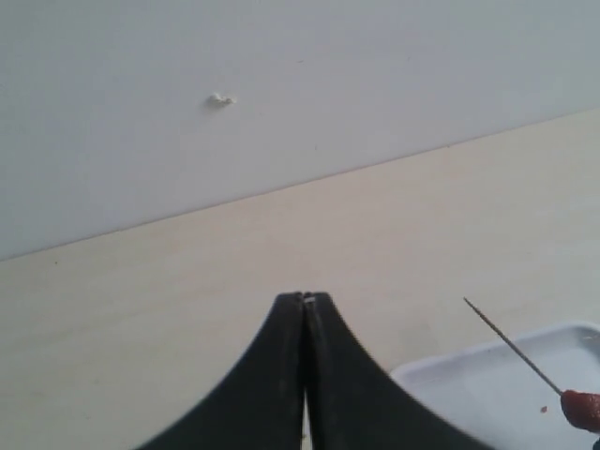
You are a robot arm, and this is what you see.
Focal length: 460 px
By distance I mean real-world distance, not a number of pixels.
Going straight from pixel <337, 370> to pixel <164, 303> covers 351 millimeters.
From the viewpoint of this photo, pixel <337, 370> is 80 millimeters away.
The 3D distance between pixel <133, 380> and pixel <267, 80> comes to 264 millimeters.
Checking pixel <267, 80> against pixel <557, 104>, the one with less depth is pixel <267, 80>.
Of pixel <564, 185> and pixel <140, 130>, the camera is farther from pixel <564, 185>.
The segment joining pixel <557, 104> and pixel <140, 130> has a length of 465 millimeters.
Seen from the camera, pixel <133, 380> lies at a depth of 358 millimeters.
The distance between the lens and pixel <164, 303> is 404 millimeters.
